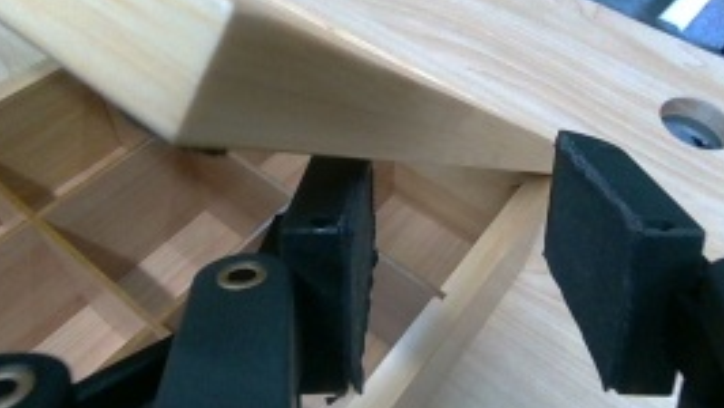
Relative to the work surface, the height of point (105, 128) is 0.027 meters.
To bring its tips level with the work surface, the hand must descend 0.175 meters.
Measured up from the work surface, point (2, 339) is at 0.023 meters.
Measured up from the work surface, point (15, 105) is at 0.068 meters.
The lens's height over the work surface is 0.263 meters.
